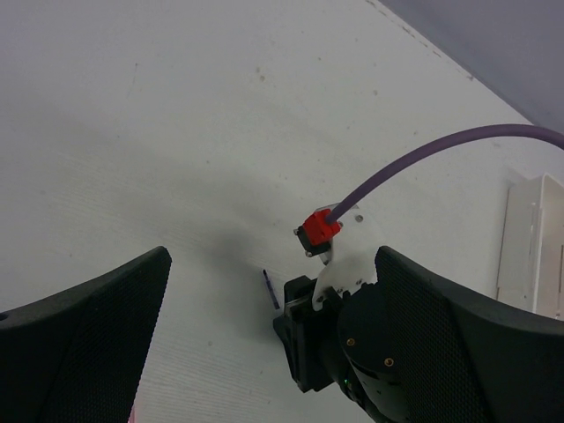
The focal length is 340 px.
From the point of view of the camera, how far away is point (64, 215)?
1.010 ft

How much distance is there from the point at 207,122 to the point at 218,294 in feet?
0.615

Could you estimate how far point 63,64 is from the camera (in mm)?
327

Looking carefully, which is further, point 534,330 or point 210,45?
point 210,45

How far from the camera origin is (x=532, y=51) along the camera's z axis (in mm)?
581

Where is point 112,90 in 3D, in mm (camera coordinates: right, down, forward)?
(-176, -125, 342)

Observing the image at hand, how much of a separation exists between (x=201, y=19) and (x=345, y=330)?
384mm

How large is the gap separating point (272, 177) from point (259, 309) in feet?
0.495

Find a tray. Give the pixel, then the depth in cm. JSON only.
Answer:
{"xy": [529, 239], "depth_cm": 53.4}

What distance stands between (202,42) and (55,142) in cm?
19.3

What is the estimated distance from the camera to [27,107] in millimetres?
308

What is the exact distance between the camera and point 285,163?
1.367 ft

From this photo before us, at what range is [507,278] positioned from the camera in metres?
0.540

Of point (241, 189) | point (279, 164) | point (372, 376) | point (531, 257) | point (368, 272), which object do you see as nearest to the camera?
point (372, 376)

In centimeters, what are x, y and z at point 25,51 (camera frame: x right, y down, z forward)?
(-24.3, -15.0, 31.4)

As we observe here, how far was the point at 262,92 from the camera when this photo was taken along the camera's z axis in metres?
0.418

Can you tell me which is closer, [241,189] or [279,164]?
[241,189]

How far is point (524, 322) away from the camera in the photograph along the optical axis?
69 millimetres
